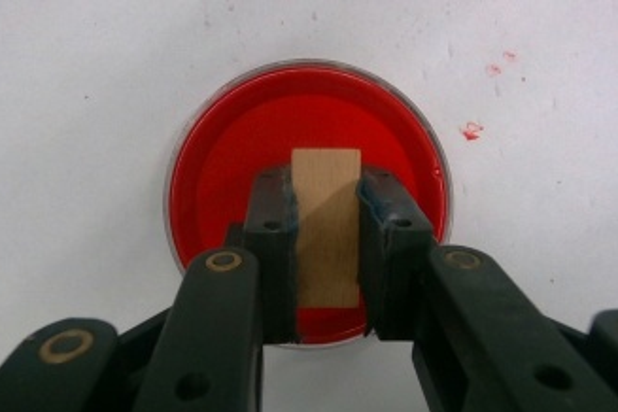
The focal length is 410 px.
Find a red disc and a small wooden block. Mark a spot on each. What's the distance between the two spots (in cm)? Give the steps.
Red disc: at (307, 104), depth ≈ 11.1 cm
Small wooden block: at (326, 167), depth ≈ 9.5 cm
Difference in the image plane ≈ 2.0 cm
Depth difference = 11.1 - 9.5 = 1.6 cm
Distance = √(difference in the image plane² + depth difference²) = √(2.0² + 1.6²) = 2.6 cm
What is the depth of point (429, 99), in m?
0.120
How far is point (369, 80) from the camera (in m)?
0.106
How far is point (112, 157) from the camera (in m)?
0.128
